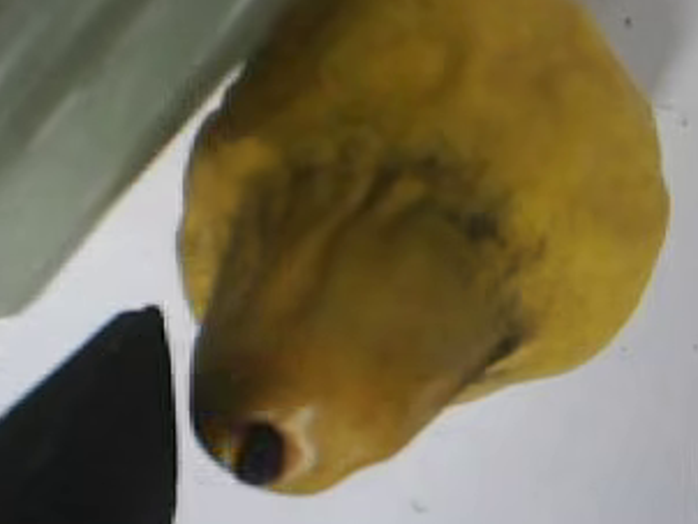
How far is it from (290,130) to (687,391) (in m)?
0.111

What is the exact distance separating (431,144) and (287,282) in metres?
0.027

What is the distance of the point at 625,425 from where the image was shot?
0.731 feet

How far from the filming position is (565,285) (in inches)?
5.88

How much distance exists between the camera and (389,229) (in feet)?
0.443

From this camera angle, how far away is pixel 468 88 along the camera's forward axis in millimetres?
147

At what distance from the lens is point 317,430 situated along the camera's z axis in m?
0.122

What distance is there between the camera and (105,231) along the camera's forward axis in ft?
0.684

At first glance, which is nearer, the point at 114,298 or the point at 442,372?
the point at 442,372

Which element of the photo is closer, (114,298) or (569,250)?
(569,250)

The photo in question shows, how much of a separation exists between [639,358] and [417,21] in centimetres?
9.4

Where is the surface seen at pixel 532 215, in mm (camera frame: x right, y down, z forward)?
(24, -6, 145)

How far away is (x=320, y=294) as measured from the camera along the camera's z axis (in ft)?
0.424

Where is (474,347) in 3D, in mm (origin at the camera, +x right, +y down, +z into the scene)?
(15, 10, 135)

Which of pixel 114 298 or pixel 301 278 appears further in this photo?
pixel 114 298

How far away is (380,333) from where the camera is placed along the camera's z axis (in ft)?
0.416

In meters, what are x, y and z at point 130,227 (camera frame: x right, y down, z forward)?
(-0.039, -0.006, 0.208)

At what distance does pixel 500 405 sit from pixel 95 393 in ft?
0.432

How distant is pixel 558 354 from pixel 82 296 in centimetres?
9.7

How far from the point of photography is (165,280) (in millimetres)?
213

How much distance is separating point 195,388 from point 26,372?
4.13 inches
